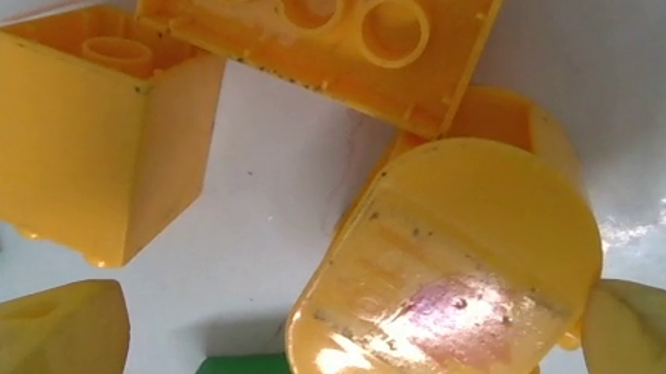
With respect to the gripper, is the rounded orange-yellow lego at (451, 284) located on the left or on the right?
Right
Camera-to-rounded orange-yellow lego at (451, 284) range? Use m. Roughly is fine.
~0.09 m
